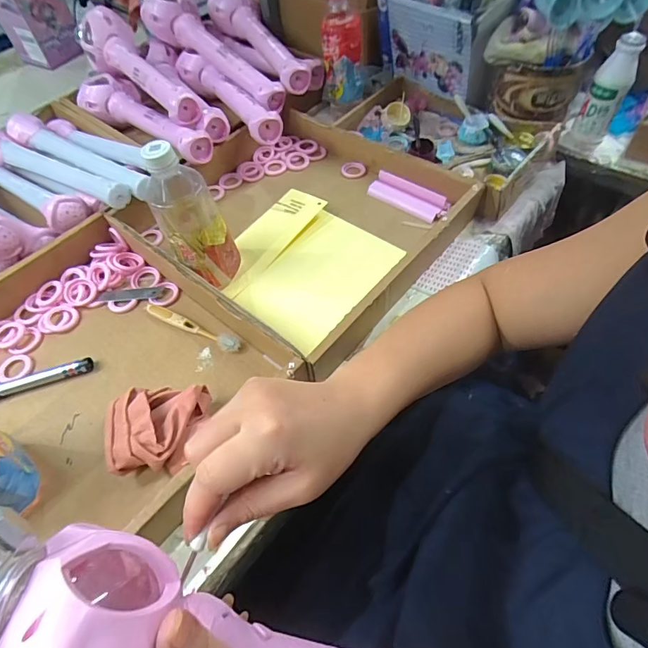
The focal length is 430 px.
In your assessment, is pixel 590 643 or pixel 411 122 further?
pixel 411 122

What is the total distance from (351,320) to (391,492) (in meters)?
0.22

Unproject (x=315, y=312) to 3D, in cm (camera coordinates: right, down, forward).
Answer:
(-1.0, -1.7, 56.6)

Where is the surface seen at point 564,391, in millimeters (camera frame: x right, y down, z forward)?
(164, 45, 290)

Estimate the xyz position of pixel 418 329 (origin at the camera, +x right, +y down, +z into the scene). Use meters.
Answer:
(0.074, 0.004, 0.334)

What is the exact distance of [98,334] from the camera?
0.51m

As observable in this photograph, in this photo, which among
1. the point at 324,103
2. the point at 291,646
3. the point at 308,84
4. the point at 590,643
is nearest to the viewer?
the point at 590,643

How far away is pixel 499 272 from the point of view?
0.36m

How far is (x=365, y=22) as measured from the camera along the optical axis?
0.67m

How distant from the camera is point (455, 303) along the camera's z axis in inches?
14.32

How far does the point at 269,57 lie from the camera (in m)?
0.70

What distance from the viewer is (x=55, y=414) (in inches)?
18.15

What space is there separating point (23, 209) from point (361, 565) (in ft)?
2.23

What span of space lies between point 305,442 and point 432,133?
630mm

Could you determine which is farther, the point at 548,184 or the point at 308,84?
the point at 308,84

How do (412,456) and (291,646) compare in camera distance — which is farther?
(412,456)

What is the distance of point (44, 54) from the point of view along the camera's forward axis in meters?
0.88

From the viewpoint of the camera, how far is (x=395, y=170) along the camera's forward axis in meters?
0.64

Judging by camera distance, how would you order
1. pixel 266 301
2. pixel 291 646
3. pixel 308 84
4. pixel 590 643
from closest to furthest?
pixel 590 643 → pixel 291 646 → pixel 266 301 → pixel 308 84

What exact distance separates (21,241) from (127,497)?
35.5 centimetres

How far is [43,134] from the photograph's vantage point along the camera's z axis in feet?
2.12

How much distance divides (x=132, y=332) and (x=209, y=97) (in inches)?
19.32

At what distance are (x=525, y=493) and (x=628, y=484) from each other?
95 mm
